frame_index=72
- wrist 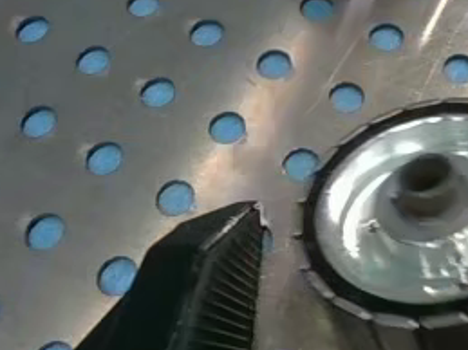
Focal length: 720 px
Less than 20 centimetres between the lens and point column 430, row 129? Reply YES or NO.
YES
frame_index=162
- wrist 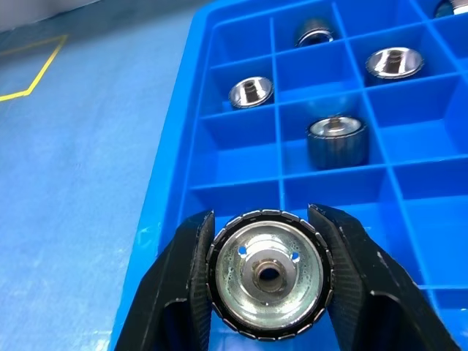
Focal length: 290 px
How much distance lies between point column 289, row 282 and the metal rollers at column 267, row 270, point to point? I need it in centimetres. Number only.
0.7
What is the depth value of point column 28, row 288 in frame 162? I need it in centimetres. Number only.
20.5
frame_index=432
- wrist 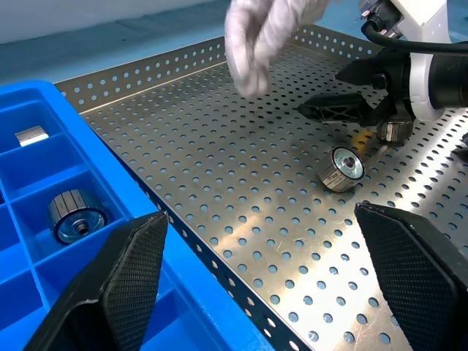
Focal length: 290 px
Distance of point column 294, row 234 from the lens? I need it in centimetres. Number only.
22.7
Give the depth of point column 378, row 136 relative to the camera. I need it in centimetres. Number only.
31.9
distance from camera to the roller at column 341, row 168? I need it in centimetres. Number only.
25.9
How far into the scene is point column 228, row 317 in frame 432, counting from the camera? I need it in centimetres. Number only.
11.7
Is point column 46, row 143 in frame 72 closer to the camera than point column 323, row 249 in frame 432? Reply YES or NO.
YES
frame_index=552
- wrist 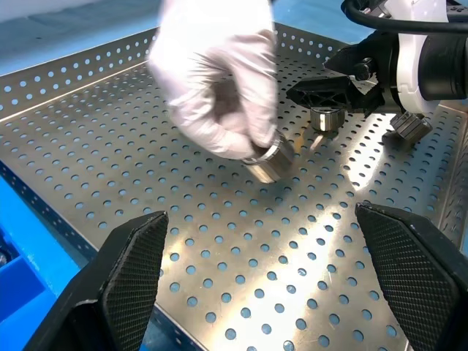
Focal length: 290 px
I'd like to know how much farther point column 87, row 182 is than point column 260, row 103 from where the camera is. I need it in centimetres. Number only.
7.1
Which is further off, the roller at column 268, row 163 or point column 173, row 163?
point column 173, row 163
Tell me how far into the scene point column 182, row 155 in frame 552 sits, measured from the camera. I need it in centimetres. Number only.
27.6
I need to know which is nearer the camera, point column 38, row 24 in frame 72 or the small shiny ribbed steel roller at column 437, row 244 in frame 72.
small shiny ribbed steel roller at column 437, row 244 in frame 72
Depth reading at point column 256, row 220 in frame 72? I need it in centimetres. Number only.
11.2
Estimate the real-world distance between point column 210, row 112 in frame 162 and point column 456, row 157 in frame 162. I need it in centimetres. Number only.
14.6
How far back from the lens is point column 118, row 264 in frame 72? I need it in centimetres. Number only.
12.0
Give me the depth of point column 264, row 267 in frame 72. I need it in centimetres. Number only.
11.3
